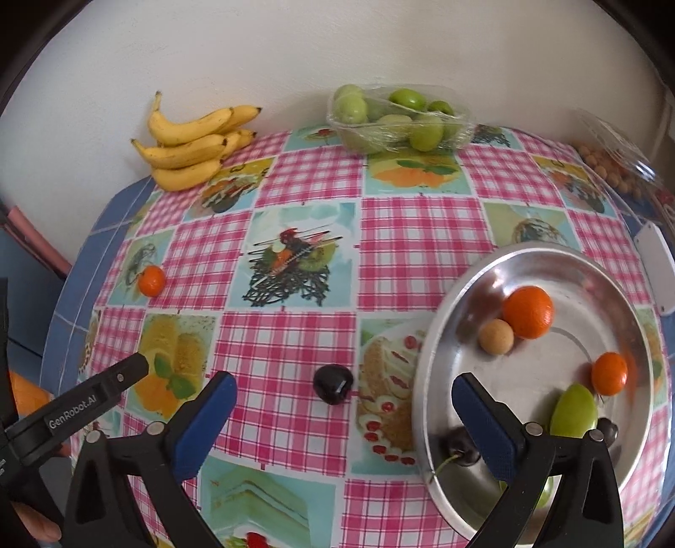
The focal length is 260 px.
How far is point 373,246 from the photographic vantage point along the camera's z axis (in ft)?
0.736

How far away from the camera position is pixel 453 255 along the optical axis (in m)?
0.207

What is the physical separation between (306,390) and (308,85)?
16.37 inches

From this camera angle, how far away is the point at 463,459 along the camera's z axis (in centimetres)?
12.2

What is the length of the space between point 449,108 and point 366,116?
0.133m

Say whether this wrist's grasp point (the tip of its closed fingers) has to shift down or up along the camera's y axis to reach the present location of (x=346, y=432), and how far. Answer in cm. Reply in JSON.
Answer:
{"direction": "down", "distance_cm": 5.6}

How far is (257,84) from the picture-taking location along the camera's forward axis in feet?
0.960

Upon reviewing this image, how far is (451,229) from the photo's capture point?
0.219m

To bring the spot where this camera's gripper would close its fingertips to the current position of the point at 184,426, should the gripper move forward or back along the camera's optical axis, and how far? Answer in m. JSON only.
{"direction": "back", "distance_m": 0.063}

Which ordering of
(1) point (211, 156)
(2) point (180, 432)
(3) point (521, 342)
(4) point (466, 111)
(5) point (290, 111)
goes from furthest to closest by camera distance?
(5) point (290, 111)
(1) point (211, 156)
(4) point (466, 111)
(3) point (521, 342)
(2) point (180, 432)

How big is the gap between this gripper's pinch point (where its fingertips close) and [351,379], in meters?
0.041

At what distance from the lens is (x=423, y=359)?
0.144 metres

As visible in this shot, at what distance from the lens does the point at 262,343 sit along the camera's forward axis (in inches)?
7.93

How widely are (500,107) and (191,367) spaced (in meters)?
0.545

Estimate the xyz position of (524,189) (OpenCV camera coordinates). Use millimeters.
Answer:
(210, -125, 226)

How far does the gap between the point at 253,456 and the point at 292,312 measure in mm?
120

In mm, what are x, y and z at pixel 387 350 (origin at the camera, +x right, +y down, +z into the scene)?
(33, 39, 183)

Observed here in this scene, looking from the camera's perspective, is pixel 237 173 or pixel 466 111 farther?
pixel 237 173

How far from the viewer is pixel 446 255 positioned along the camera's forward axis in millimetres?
209

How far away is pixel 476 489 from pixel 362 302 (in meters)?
0.168

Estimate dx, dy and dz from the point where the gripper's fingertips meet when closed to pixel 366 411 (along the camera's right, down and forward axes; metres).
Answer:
(0.016, 0.042, 0.037)

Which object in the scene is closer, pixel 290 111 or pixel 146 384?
pixel 146 384

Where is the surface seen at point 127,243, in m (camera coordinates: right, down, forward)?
(-0.363, -0.091, 0.320)

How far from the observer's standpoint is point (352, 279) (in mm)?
214

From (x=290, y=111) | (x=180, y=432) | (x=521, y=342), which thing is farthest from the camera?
(x=290, y=111)

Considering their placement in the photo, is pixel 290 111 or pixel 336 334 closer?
pixel 336 334

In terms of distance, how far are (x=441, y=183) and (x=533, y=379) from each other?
8.27 inches
